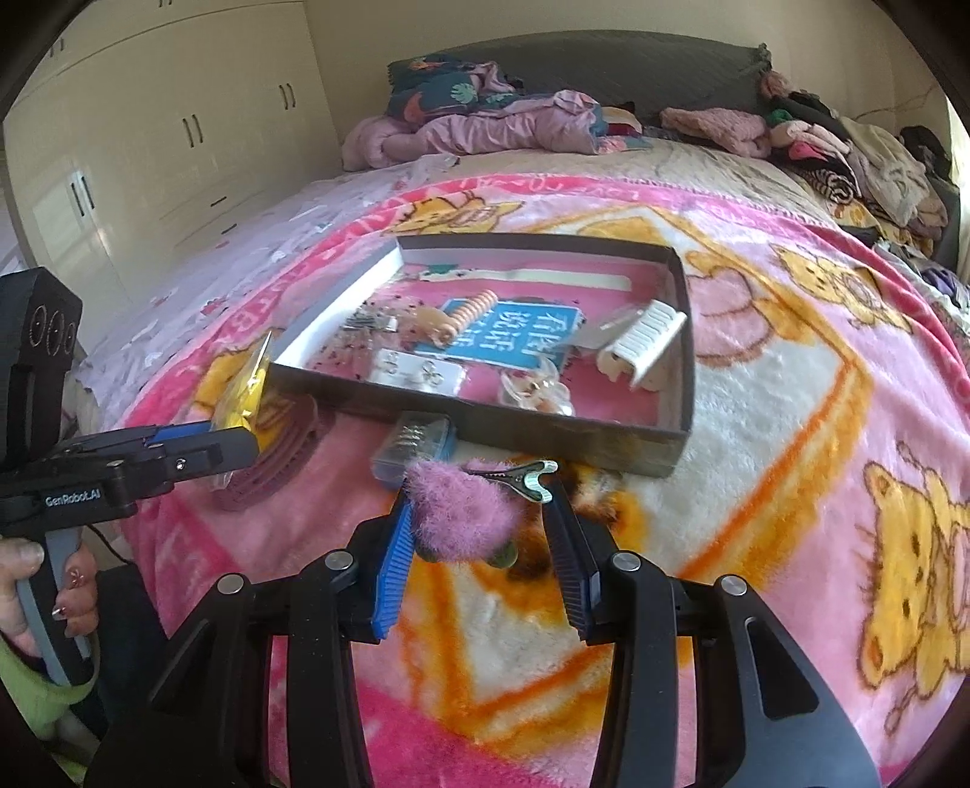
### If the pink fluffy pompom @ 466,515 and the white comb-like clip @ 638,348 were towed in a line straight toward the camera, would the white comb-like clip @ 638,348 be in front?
No

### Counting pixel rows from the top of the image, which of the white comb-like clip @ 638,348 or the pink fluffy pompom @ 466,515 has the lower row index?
The white comb-like clip

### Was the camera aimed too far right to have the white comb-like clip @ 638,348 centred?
No

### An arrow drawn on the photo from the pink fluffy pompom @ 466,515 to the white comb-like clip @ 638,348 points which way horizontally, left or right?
Right

